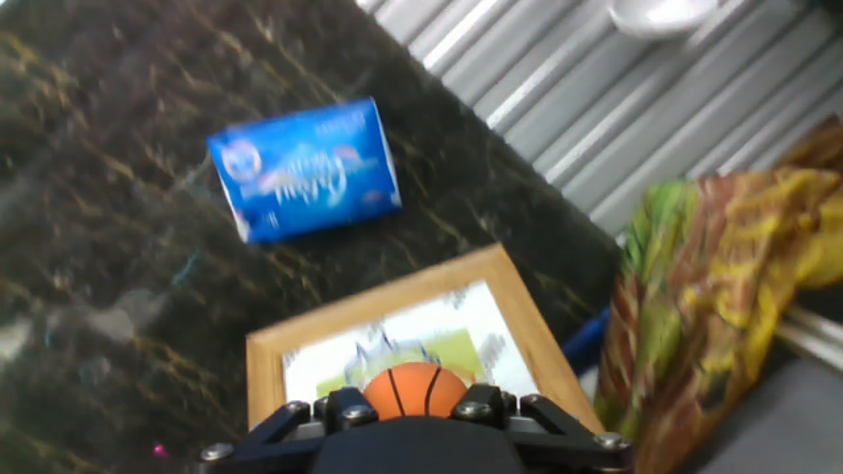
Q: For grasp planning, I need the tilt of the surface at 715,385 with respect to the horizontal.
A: 48 deg
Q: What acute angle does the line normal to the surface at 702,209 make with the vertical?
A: 44 deg
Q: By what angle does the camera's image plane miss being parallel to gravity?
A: 74 deg
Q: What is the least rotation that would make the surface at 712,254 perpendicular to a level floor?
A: 23 deg
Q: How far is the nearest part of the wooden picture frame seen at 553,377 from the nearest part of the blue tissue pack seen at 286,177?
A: 71mm
